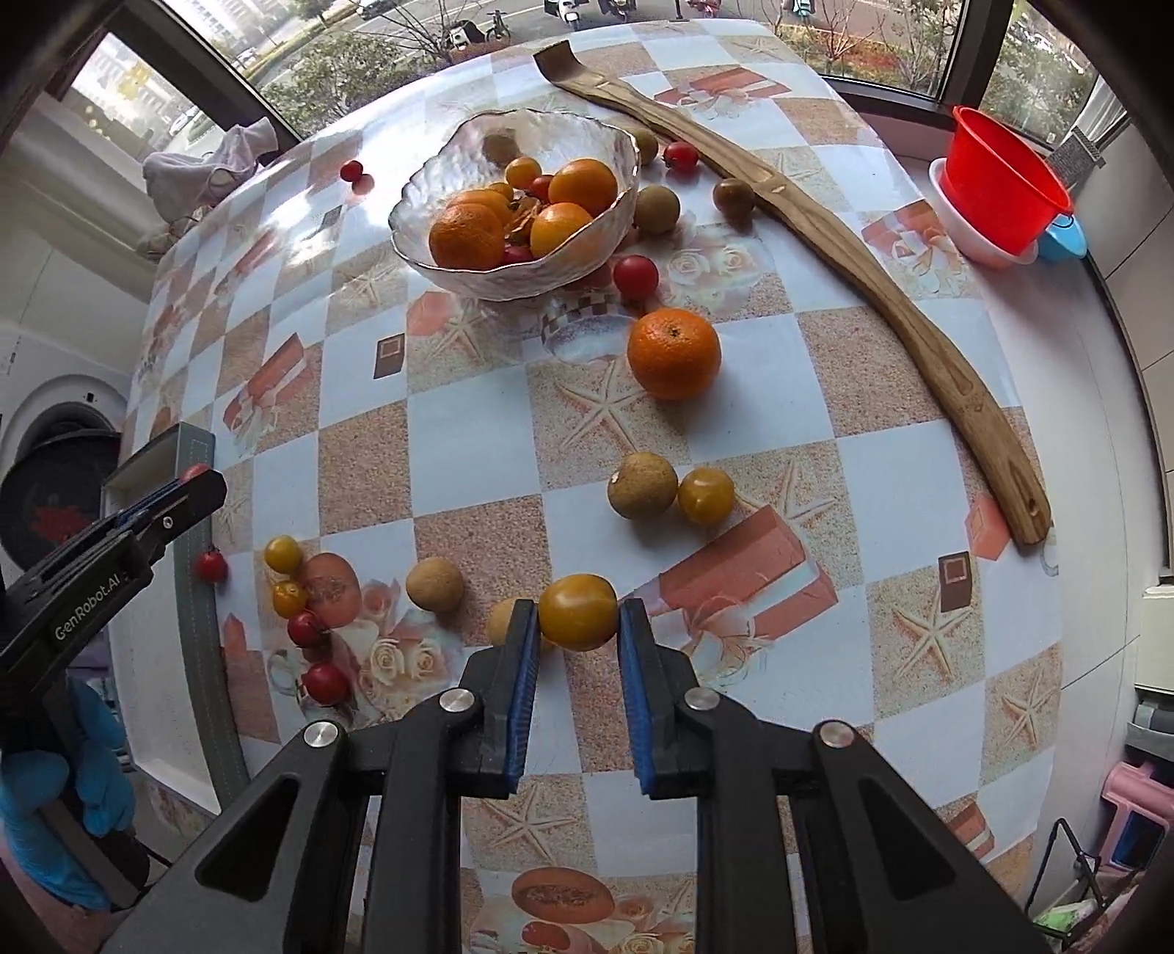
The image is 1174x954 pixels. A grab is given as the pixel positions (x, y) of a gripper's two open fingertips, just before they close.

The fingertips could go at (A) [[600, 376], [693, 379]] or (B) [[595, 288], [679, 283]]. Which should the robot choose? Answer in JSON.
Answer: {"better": "B", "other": "misses"}

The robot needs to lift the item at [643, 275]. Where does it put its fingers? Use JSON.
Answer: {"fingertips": [[594, 292], [680, 280]]}

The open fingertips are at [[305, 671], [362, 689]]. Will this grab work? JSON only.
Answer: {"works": true}

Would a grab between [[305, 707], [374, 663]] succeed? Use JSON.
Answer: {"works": true}

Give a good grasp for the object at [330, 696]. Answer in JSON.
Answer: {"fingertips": [[296, 657], [374, 707]]}

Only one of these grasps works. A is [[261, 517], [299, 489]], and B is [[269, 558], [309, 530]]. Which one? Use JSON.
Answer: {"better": "B", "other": "misses"}

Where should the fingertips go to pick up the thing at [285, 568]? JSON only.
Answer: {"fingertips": [[260, 560], [326, 551]]}

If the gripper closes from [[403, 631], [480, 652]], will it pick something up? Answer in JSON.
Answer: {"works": false, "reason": "misses"}

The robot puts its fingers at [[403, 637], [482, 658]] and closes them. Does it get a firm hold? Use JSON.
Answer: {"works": false, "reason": "misses"}

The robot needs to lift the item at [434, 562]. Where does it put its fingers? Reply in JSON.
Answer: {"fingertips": [[440, 534], [446, 633]]}

